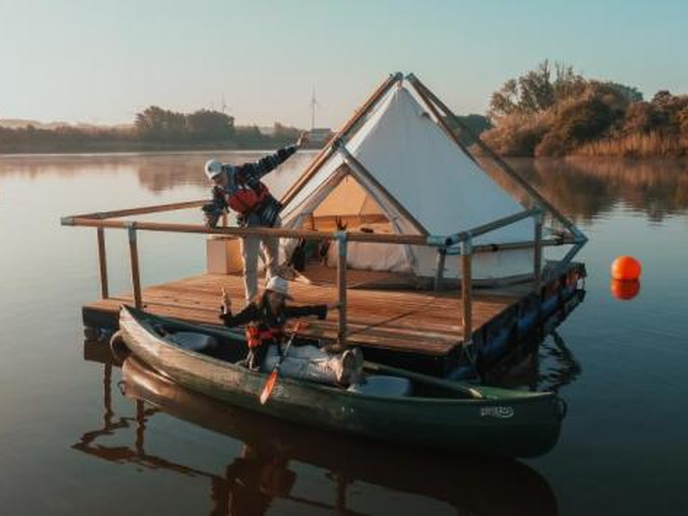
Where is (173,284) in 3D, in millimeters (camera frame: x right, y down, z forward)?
(-3270, 503, 13736)

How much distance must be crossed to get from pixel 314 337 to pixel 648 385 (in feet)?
15.2

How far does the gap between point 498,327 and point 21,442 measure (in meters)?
6.84

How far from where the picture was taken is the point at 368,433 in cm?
794

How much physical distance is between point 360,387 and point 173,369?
280 centimetres

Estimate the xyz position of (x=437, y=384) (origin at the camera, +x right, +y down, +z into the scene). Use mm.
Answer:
(1055, 1441, 8320)

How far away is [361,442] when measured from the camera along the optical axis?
8.24 metres

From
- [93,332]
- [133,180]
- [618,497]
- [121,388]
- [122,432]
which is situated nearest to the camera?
[618,497]

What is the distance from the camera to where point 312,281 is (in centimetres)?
1351

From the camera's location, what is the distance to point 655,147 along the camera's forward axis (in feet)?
216

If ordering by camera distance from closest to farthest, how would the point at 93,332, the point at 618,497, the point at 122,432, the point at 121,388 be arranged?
the point at 618,497
the point at 122,432
the point at 121,388
the point at 93,332

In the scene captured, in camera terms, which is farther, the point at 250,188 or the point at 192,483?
the point at 250,188

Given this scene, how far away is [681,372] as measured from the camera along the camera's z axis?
10.8 meters

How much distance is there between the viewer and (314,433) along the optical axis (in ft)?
27.9

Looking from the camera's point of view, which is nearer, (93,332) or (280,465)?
(280,465)

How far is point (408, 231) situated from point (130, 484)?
7.15 meters

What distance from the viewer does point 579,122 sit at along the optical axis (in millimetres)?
74992

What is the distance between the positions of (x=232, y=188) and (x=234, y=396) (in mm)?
3342

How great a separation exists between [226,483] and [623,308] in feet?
32.6

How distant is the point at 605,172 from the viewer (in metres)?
55.0

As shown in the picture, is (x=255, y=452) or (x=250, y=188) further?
(x=250, y=188)

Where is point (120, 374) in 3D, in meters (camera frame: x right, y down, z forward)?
(-3.45, 1.79, 10.95)

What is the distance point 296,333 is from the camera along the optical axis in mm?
9222
